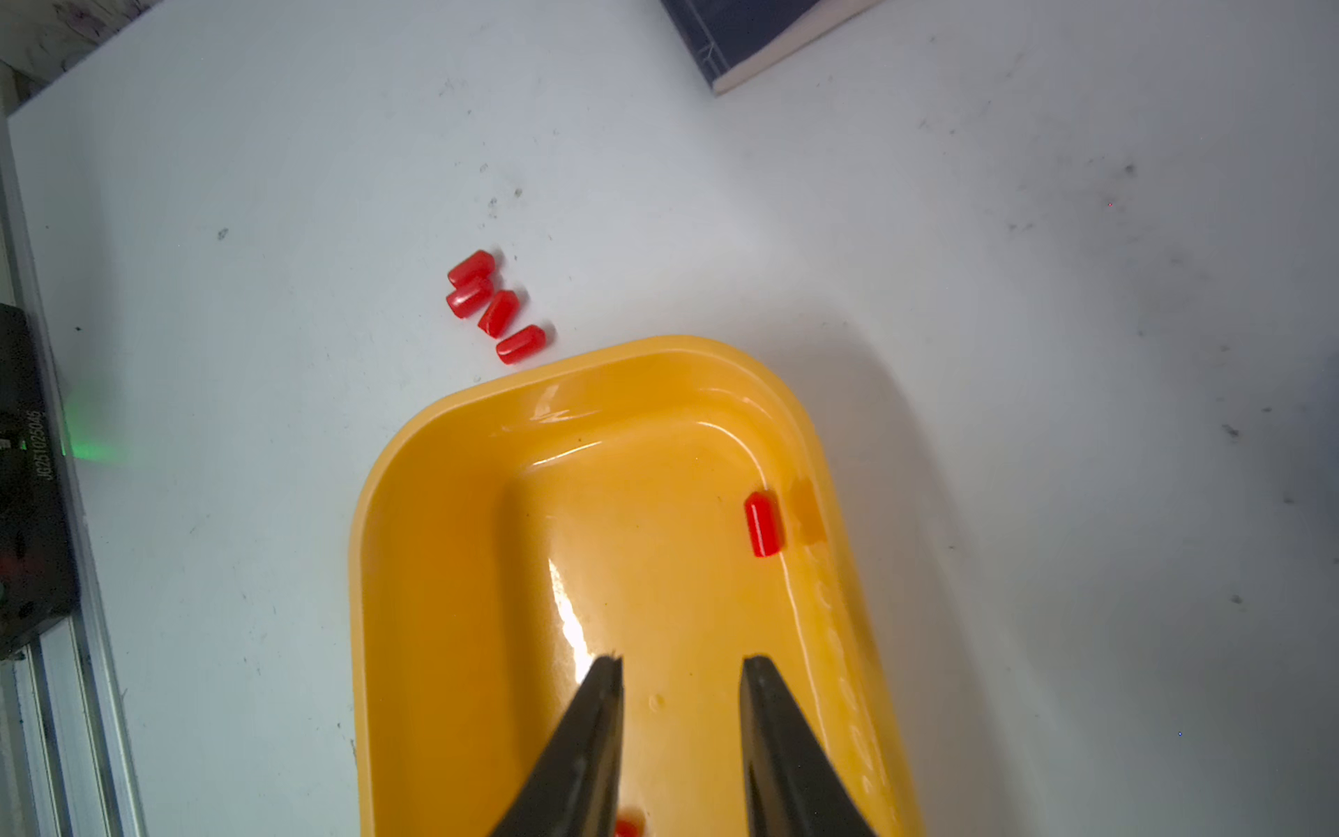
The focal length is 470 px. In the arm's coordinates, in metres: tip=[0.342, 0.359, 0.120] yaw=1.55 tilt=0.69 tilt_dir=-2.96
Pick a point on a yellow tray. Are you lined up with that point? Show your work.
Yellow tray: pixel (551, 533)
Where the gripper would land if it went straight down: (714, 601)
Error right in the image ≈ -0.075 m
Error up in the image ≈ 0.024 m
Image right, in the arm's axes = (cos(yaw), sin(yaw)) = (cos(1.55), sin(1.55)) = (0.021, 1.000)
Image up, in the arm's axes = (-sin(yaw), cos(yaw)) = (-1.000, 0.021)
Move = error right · image right + error up · image up = -0.075 · (0.021, 1.000) + 0.024 · (-1.000, 0.021) = (-0.026, -0.074) m
Goal = tip + move = (0.342, 0.359) + (-0.026, -0.074) = (0.316, 0.285) m
Length of the move = √((-0.026)² + (-0.074)²) = 0.078 m
Lined up (within 0.02 m)? 0.078 ≥ 0.02, so no
